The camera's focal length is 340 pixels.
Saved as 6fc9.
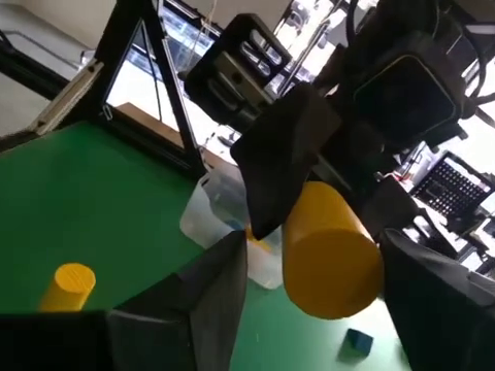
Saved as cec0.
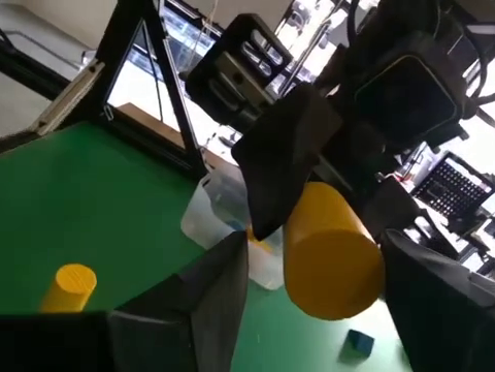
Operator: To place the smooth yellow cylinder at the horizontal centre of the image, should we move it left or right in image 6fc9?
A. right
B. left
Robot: B. left
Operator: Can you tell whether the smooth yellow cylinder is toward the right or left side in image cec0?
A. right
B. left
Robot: A. right
